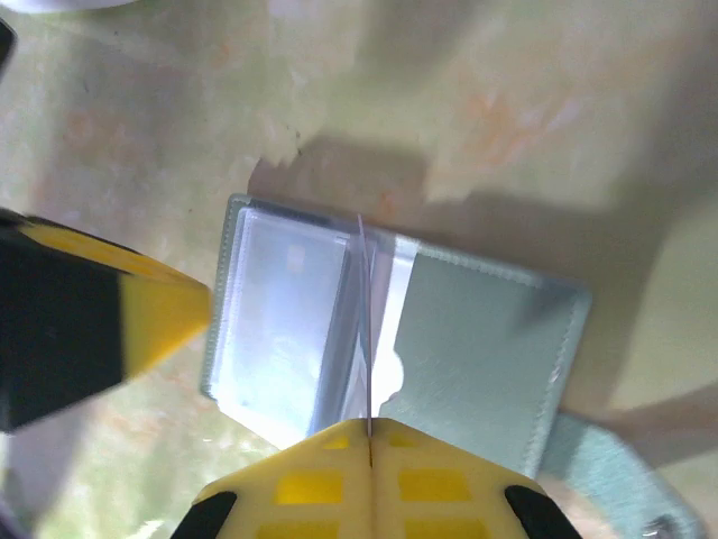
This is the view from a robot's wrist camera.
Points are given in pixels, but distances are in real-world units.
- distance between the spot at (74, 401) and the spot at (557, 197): 162 millimetres
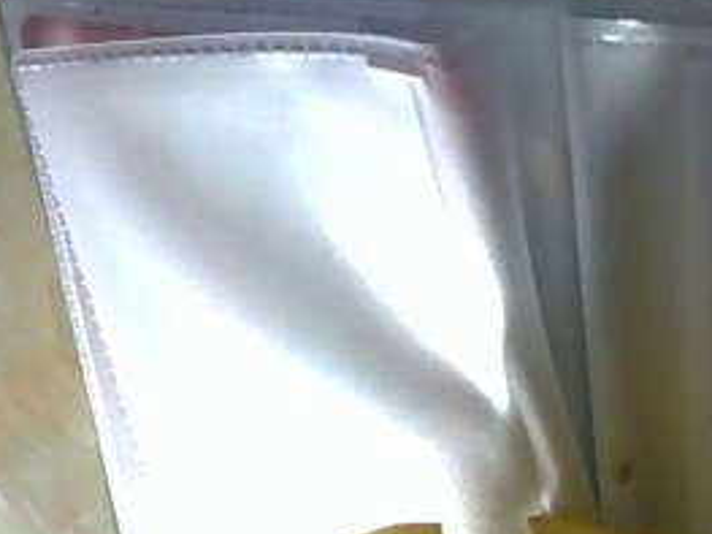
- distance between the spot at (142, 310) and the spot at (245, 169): 32 millimetres
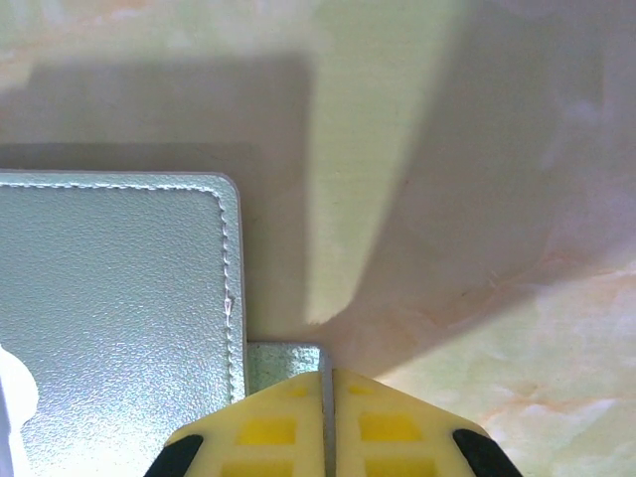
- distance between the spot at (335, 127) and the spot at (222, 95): 25 millimetres
